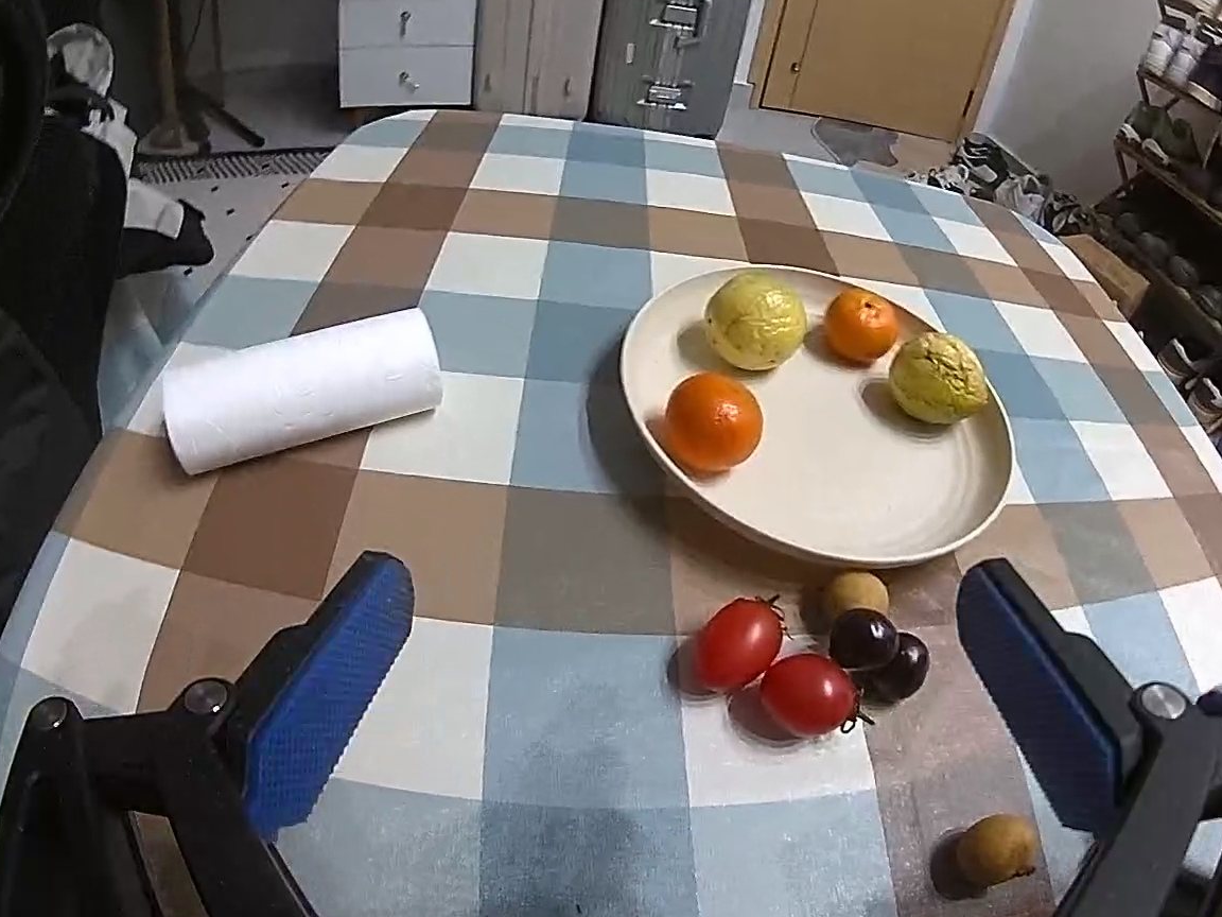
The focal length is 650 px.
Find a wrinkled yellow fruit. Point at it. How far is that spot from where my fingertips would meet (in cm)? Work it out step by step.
Where the fingertips would meet: pixel (681, 538), depth: about 13.1 cm
Wrinkled yellow fruit: pixel (755, 318), depth: about 31.1 cm
Forward = object depth - fingertip depth = 31.1 - 13.1 = 18.0 cm
Right of the fingertips: about 3.5 cm
Down from the fingertips: about -5.8 cm
Total distance = sqrt(forward^2 + right^2 + down^2) = sqrt(18.0^2 + 3.5^2 + (-5.8)^2) = 19.2 cm
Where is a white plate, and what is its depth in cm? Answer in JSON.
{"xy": [844, 481], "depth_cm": 29.4}
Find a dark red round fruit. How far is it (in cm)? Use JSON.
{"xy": [808, 692], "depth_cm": 18.9}
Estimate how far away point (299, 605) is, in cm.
19.8
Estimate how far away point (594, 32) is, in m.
1.407
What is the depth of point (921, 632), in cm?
24.0
